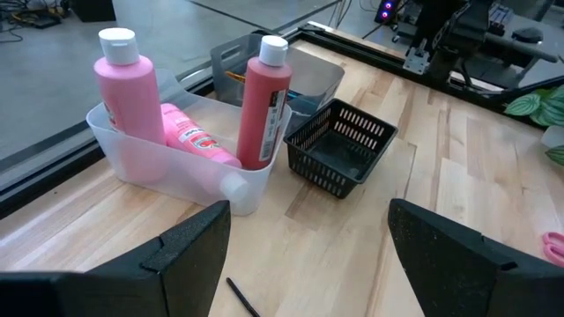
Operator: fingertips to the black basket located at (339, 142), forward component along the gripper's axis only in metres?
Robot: 0.338 metres
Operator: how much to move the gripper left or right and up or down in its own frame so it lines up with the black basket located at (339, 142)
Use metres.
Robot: right by 0.076 metres; down by 0.070 metres
